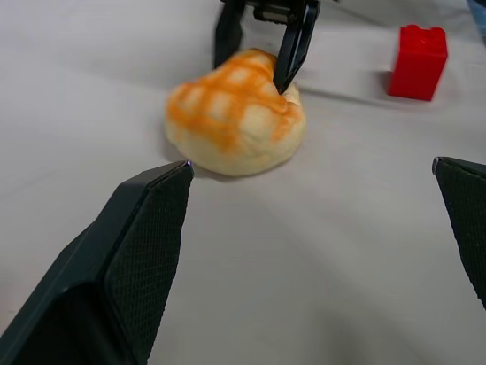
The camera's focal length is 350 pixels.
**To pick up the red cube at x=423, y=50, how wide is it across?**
I'd put it at 1.1 in.

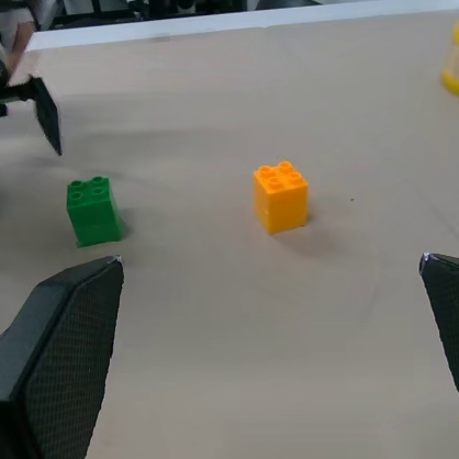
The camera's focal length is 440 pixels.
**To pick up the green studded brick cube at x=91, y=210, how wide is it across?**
I'd put it at 1.2 in.

